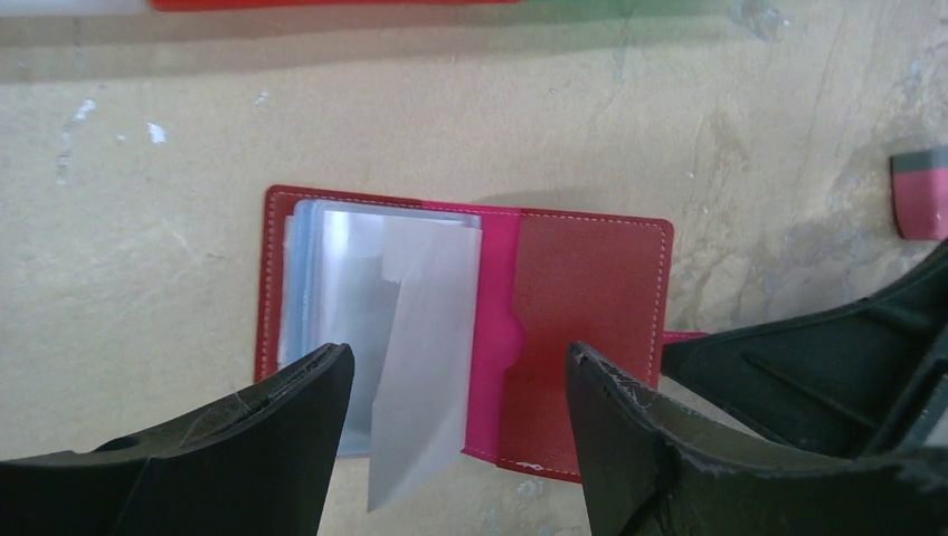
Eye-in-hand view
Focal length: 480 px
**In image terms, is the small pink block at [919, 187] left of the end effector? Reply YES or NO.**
NO

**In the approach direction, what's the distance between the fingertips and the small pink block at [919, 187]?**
126 mm

